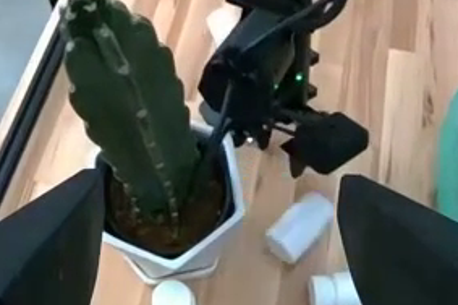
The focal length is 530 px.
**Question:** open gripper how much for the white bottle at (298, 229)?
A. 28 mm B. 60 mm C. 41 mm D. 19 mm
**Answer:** C.

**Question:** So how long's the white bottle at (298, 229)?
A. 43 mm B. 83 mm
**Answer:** B.

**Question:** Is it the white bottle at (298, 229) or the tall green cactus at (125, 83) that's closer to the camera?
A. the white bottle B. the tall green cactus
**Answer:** B.

